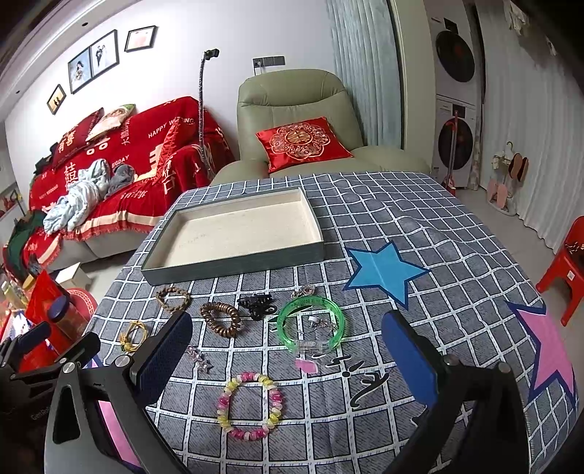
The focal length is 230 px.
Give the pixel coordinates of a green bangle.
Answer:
(310, 323)

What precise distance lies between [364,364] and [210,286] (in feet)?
0.760

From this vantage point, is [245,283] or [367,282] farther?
[245,283]

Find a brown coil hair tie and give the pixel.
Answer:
[220, 319]

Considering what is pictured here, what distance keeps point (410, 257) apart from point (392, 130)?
1.151 meters

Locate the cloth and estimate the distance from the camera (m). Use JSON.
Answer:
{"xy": [387, 271], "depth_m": 0.293}

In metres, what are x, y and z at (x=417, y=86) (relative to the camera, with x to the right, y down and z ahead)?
(0.775, -0.959, 0.895)

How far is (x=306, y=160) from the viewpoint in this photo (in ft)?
3.239

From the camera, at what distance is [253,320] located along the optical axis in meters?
0.258

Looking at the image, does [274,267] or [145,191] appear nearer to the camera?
[274,267]

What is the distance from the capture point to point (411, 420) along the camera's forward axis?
0.443 feet

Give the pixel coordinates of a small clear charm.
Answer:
(199, 358)

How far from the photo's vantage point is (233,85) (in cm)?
142.5

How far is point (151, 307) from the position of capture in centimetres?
28.8

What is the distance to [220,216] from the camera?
1.558ft

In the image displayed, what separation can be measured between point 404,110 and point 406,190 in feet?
3.068

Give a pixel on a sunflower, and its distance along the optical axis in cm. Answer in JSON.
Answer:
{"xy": [134, 335], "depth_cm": 24.8}

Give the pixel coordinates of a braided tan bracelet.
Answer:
(172, 299)

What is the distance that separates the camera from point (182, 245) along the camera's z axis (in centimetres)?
40.3

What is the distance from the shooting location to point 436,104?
117.0 centimetres

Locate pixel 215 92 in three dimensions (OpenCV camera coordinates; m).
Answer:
(-0.569, -1.269, 1.429)

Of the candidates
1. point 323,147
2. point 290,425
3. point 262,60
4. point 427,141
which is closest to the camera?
point 290,425

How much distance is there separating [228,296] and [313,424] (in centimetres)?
19.5
